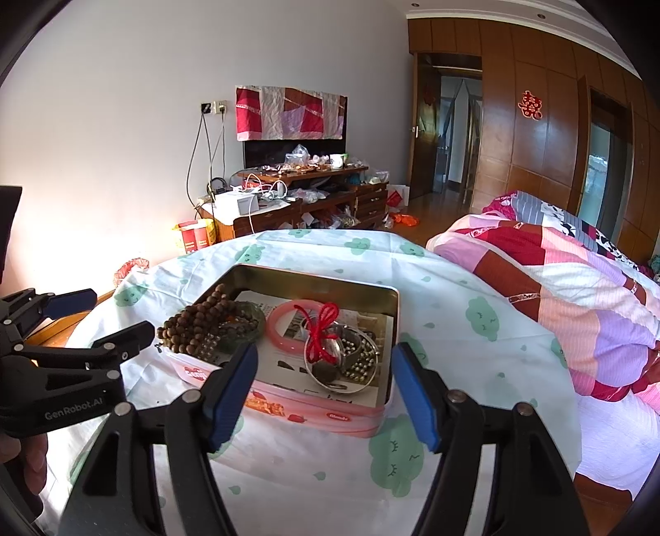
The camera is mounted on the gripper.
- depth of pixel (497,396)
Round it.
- approx. 18 cm
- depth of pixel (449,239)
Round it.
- approx. 61 cm
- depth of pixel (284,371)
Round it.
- approx. 22 cm
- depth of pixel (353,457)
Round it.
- approx. 15 cm
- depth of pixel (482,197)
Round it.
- approx. 243 cm
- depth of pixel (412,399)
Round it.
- approx. 8 cm
